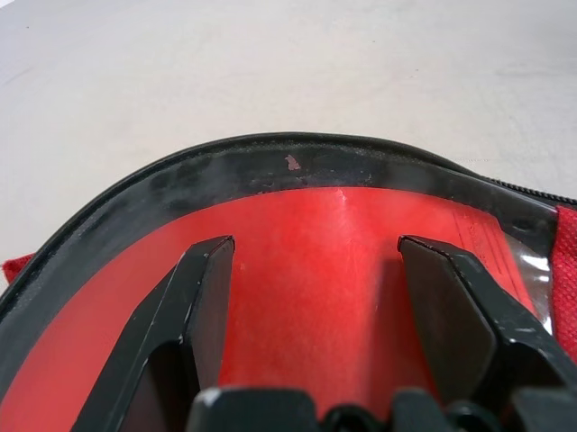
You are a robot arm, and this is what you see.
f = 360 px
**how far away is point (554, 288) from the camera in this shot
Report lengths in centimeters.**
~9.8 centimeters

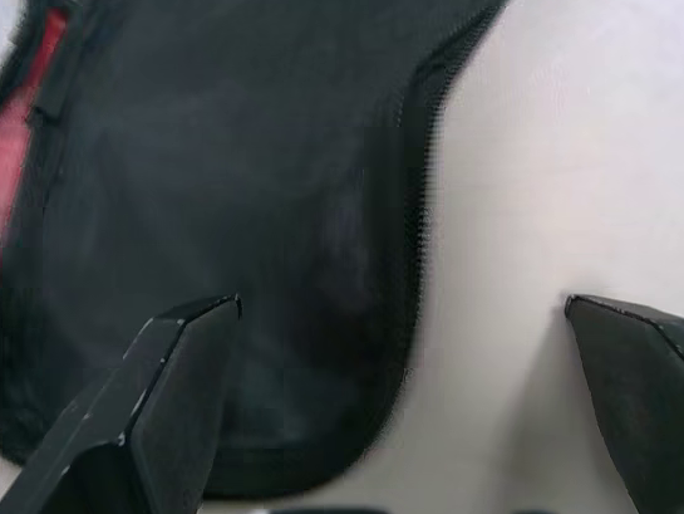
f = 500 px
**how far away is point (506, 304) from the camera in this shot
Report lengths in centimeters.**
~10.7 centimeters

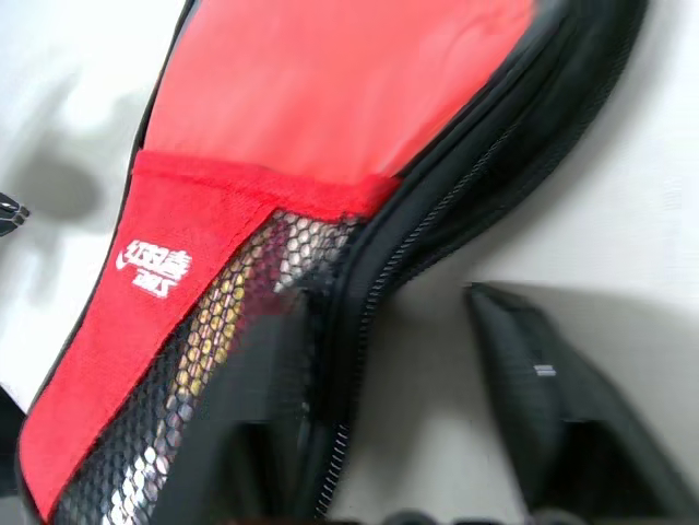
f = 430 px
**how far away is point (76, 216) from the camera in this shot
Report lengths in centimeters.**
~23.0 centimeters

